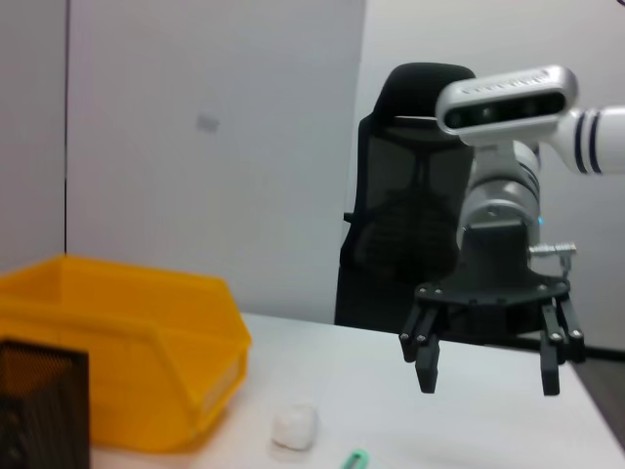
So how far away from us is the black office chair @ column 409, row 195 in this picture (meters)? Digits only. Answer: 2.16
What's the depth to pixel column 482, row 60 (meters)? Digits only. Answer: 2.34
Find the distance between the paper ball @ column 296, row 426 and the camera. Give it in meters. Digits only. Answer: 0.51
